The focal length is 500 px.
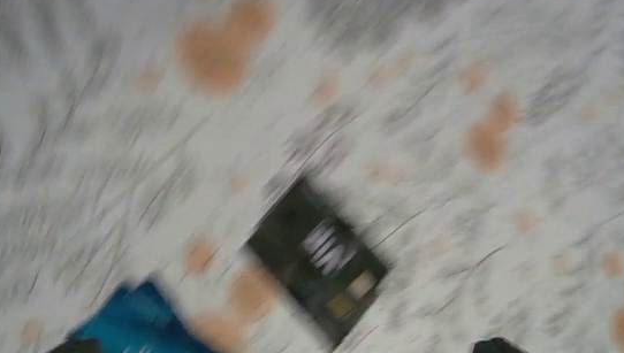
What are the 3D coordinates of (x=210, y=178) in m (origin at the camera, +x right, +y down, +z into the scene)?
(-0.059, 0.001, 0.285)

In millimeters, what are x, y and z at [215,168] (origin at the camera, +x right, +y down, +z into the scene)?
(-56, -5, 288)

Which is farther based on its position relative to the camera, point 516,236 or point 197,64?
point 516,236

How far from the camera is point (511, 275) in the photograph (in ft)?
1.249

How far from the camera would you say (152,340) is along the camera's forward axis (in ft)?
0.824

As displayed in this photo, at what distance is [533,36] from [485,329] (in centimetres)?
26.0

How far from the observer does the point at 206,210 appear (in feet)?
0.919

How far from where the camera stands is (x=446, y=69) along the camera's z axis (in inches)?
15.47

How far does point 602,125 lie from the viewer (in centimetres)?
47.2

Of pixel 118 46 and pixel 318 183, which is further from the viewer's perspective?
pixel 318 183

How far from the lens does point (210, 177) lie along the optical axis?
0.285 meters

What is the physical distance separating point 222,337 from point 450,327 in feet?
0.532

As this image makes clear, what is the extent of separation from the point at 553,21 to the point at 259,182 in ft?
1.107

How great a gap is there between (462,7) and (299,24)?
0.513 ft

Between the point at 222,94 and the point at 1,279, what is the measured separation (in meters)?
0.155

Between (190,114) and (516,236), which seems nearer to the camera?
(190,114)

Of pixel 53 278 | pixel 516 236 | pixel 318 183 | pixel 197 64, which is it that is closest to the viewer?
pixel 53 278

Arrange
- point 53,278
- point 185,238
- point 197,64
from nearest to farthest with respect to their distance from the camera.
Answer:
point 53,278 < point 185,238 < point 197,64

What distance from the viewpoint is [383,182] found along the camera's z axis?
34.3cm

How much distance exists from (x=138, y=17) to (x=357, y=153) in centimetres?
16.1

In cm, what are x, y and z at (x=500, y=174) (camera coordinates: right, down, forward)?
(14.6, -0.2, 39.7)

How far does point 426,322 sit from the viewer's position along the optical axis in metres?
0.335

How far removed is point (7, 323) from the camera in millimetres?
223
